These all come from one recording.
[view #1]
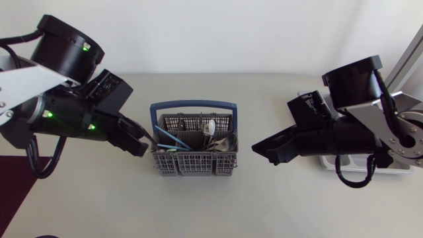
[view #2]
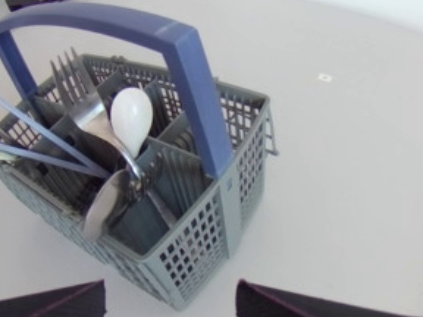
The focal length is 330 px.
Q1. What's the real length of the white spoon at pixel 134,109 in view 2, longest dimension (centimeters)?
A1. 5

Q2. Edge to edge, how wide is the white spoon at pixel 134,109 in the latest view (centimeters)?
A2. 3

